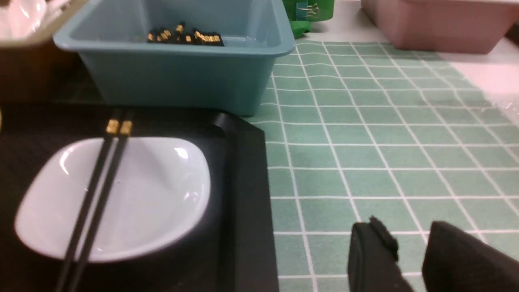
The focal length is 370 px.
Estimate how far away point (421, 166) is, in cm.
37.2
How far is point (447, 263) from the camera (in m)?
0.091
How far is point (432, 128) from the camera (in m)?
0.428
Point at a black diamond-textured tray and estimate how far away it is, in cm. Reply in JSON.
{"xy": [247, 194], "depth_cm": 28.6}
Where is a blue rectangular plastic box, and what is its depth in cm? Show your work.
Pixel: (182, 77)
Endpoints: (81, 58), (276, 58)
Apparent size = 276 - 81 = 195 px
Real size ~ 18.1 cm
Distance from the camera = focal length * real size / apparent size = 370 * 18.1 / 195 = 34.3 cm
